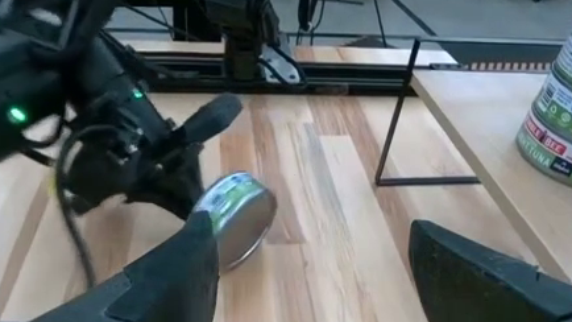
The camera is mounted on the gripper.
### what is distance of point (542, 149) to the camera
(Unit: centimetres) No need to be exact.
The depth is 31 centimetres.

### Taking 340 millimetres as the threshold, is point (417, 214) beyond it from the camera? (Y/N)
Y

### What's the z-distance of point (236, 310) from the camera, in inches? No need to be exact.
14 inches, roughly.

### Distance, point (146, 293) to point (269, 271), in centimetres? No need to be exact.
I'd say 34 centimetres.

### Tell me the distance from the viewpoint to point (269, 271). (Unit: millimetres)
Point (269, 271) sits about 399 millimetres away.

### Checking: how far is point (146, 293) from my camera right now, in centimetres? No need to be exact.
Point (146, 293) sits about 7 centimetres away.

